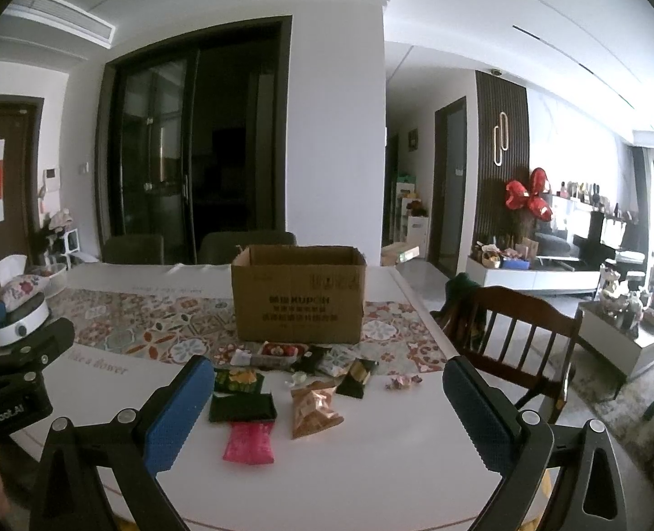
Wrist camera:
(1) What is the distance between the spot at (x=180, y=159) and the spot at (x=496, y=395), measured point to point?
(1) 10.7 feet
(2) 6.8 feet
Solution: (2) 6.8 feet
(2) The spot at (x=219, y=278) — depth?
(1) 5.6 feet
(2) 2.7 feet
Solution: (2) 2.7 feet
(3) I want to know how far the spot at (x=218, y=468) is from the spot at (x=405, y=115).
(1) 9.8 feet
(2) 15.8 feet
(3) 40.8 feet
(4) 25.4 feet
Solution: (2) 15.8 feet
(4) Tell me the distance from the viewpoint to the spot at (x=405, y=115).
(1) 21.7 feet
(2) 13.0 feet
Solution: (2) 13.0 feet
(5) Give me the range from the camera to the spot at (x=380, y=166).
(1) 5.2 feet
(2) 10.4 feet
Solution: (1) 5.2 feet
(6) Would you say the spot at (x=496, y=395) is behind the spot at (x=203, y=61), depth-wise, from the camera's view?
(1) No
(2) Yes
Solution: (1) No
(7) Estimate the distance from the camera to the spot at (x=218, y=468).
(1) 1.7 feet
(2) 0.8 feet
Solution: (2) 0.8 feet
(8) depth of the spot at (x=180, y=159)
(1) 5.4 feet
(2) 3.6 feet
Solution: (1) 5.4 feet
